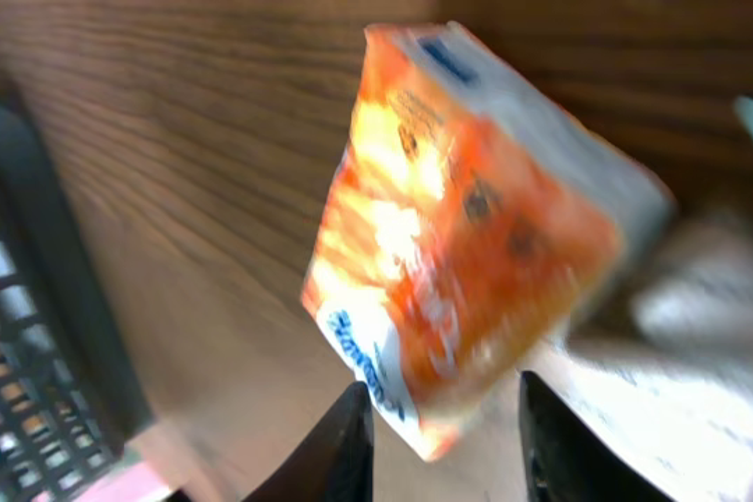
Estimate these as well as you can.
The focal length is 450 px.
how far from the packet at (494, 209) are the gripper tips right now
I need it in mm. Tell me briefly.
The packet at (494, 209) lies roughly 50 millimeters from the fingertips.
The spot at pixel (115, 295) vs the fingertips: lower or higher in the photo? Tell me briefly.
In the photo, the spot at pixel (115, 295) appears higher than the fingertips.
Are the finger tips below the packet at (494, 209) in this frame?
Yes.
